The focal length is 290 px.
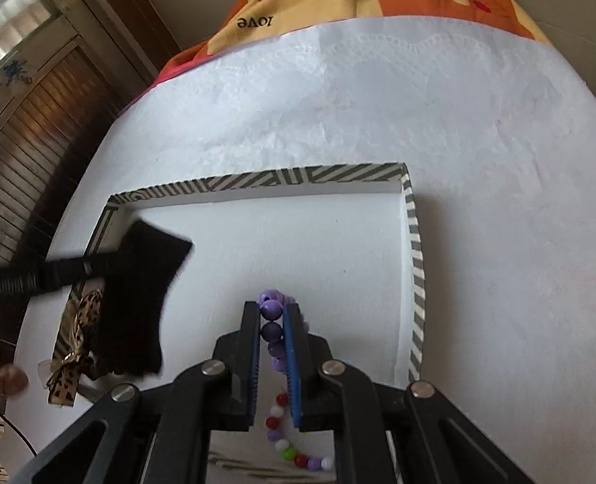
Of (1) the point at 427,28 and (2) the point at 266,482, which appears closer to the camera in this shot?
(2) the point at 266,482

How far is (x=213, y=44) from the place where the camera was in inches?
13.54

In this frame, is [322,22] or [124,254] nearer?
[124,254]

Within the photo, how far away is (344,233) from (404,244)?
0.049 m

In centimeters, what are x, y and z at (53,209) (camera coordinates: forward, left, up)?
(42.9, 48.9, 6.5)

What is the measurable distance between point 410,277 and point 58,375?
1.001 feet

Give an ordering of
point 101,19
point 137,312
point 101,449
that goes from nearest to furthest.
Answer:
point 101,449
point 137,312
point 101,19

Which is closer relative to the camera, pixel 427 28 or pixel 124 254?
pixel 124 254

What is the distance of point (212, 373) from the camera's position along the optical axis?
0.075 m

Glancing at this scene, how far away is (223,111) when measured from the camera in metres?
0.327

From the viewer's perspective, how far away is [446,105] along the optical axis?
0.249m

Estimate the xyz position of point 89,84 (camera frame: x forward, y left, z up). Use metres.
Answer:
(0.450, 0.456, 0.355)

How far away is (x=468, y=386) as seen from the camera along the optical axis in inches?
6.09

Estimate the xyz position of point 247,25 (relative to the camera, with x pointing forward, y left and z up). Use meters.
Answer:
(0.333, 0.065, 0.317)

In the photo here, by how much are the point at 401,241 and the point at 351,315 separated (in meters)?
0.069

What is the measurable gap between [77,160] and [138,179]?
0.293m

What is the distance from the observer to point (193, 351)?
0.705 feet

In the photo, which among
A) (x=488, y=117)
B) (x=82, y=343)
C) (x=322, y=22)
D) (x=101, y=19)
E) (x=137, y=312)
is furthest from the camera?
(x=101, y=19)

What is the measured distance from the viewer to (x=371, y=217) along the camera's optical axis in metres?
0.231

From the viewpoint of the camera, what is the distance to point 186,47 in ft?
2.074

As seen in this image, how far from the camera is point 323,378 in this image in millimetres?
77

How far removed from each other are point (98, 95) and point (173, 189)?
478mm

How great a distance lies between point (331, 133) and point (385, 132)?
0.183ft
